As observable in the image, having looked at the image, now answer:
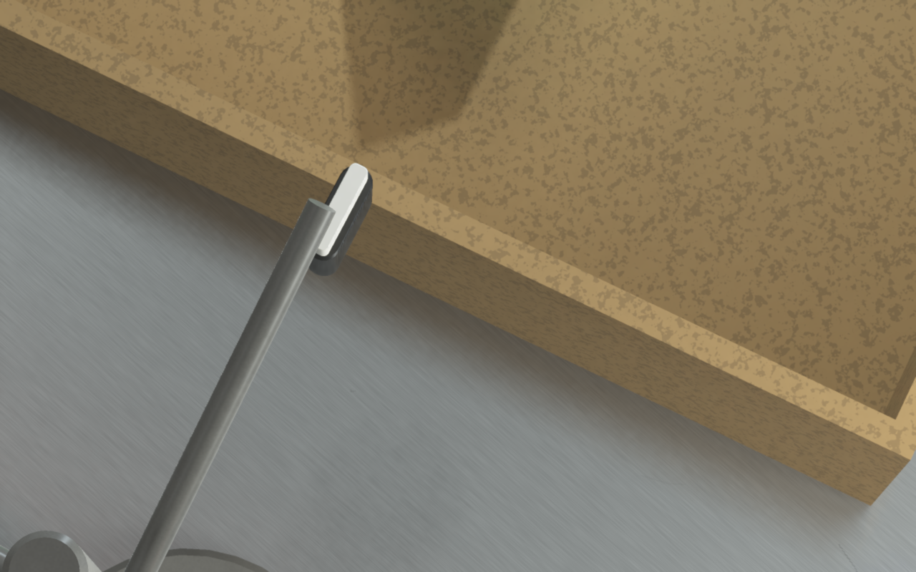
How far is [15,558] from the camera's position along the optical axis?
86.6cm

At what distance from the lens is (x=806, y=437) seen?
126.2cm

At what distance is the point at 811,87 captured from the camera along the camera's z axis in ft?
4.465

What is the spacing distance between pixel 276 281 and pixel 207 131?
0.843ft

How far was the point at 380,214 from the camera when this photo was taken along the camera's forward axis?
48.96 inches

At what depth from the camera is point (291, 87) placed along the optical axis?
1.361 m

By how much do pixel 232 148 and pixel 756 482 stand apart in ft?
0.820

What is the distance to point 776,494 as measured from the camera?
4.366 ft

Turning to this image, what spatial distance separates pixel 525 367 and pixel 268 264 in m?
0.110

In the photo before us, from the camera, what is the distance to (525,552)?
1326 millimetres

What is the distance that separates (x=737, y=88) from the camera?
136.1cm

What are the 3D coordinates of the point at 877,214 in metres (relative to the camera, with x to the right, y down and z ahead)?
(0.167, -0.028, 1.350)

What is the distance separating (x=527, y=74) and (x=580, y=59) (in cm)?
2.2

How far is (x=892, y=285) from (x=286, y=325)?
24.1 cm

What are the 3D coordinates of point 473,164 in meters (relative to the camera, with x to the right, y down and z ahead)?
(0.006, -0.049, 1.355)

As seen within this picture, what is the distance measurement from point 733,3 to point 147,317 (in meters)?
0.267

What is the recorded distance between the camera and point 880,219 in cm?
135.0

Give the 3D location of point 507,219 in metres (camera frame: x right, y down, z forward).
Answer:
(0.020, -0.027, 1.350)
